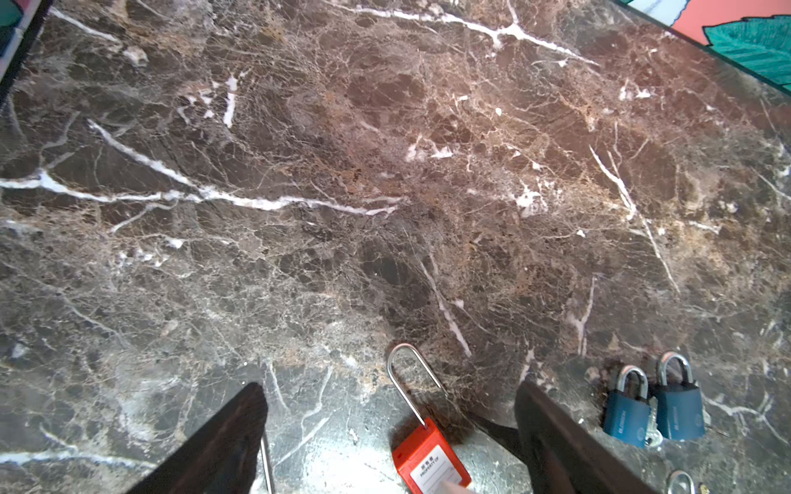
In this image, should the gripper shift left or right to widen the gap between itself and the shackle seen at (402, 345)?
Left.
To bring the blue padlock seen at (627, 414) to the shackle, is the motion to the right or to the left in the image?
Left.
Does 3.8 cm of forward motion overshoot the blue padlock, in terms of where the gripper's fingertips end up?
No.
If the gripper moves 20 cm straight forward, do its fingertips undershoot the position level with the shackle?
No.
